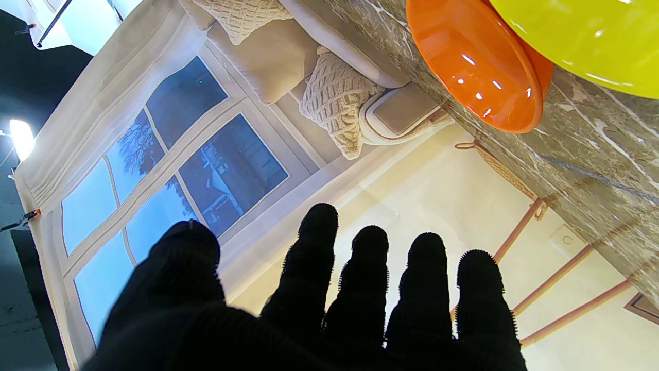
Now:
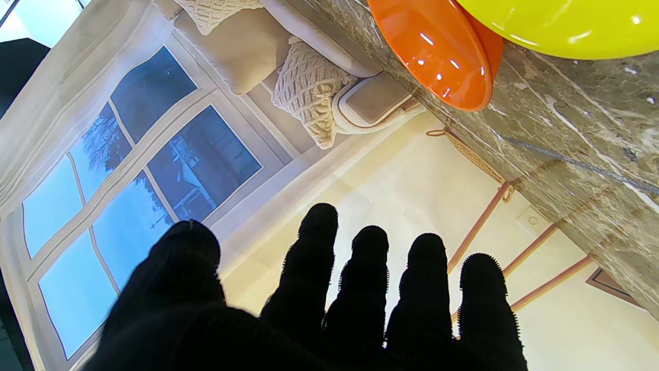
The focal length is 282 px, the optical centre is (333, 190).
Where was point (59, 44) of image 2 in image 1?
[101, 52]
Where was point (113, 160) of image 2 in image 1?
[147, 164]
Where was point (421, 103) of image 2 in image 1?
[450, 115]
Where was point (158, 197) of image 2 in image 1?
[188, 201]
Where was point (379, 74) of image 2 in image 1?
[406, 85]
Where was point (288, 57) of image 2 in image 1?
[316, 68]
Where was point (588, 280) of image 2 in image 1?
[626, 306]
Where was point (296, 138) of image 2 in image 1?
[322, 148]
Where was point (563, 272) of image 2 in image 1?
[600, 296]
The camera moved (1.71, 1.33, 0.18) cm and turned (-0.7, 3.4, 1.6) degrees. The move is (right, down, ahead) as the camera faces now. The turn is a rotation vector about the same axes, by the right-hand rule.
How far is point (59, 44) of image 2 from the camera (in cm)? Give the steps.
Match in image 1: (101, 52)
Lens distortion: small
With the camera's turn undone = (101, 52) rotated by (0.7, -3.4, -1.6) degrees = (66, 47)
Shift in x = 66 − 59 = 7 px, too small to triangulate
Estimated depth ≈ 74.7 cm
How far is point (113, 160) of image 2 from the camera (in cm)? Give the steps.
Match in image 1: (147, 164)
Lens distortion: small
With the camera's turn undone = (147, 164) rotated by (0.7, -3.4, -1.6) degrees = (121, 165)
Shift in x = 121 − 113 = 8 px, too small to triangulate
Estimated depth ≈ 67.5 cm
